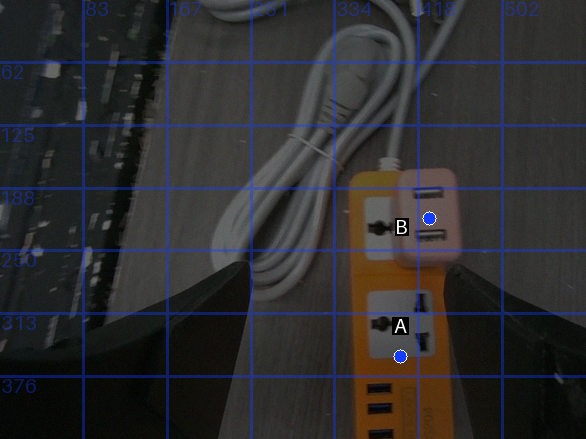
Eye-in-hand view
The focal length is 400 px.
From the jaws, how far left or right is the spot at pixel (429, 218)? Around 1.4 in to the right.
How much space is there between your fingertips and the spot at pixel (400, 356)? Looks like 2.9 in.
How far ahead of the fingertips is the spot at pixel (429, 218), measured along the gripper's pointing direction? About 1.0 in, forward only.
